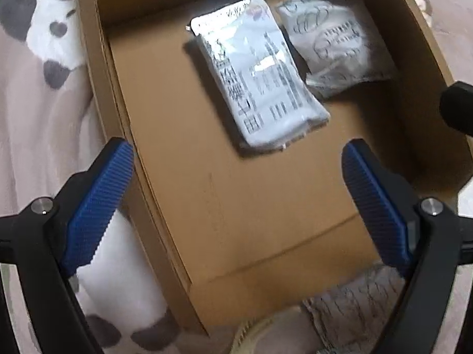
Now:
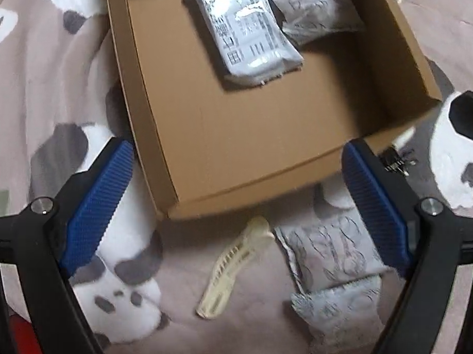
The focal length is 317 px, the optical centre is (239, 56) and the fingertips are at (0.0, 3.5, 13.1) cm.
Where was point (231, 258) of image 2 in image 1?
[253, 325]
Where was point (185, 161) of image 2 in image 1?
[198, 238]
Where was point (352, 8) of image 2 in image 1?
[386, 52]
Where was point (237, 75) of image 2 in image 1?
[255, 144]
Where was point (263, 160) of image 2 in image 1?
[286, 231]
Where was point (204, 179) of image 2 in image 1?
[220, 256]
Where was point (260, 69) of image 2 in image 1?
[282, 133]
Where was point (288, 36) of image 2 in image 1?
[313, 89]
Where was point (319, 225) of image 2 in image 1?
[346, 290]
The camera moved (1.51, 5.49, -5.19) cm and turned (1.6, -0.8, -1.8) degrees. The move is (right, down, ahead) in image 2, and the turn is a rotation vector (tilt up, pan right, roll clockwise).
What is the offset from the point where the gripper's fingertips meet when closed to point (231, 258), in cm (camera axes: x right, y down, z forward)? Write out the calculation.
Same point in image 1: (253, 325)
Lens distortion: too large to triangulate
Depth by eye: about 25.3 cm
Right of the camera: about -0.7 cm
Down from the camera: about 19.0 cm
From the fingertips = (right, down, depth) - fingertips = (-0.7, 19.0, 25.3) - (0.0, 3.5, 13.1) = (-0.7, 15.5, 12.2) cm
Between the fingers? no
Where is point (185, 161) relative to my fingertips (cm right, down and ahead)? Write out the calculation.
Same point in image 1: (198, 238)
Lens distortion: too large to triangulate
Depth by eye: about 26.6 cm
Right of the camera: about -4.8 cm
Down from the camera: about 9.3 cm
From the fingertips = (right, down, depth) - fingertips = (-4.8, 9.3, 26.6) - (0.0, 3.5, 13.1) = (-4.8, 5.8, 13.5) cm
Between the fingers? no
